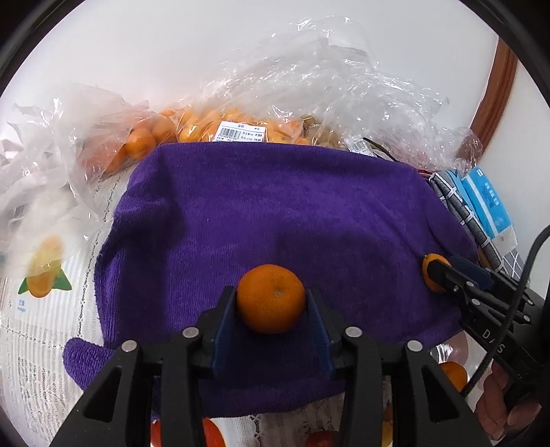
Question: Depth reading at the spot at pixel 433,218?
Answer: About 208 millimetres.

Question: how far away is the spot at pixel 433,218 from the spot at pixel 99,169
Answer: I'd say 377 millimetres.

Question: What's the spatial distance between the spot at pixel 213,94 and the spot at pixel 298,117?
Answer: It comes to 123 millimetres.

Question: the depth at the spot at pixel 298,117?
Answer: About 253 millimetres.

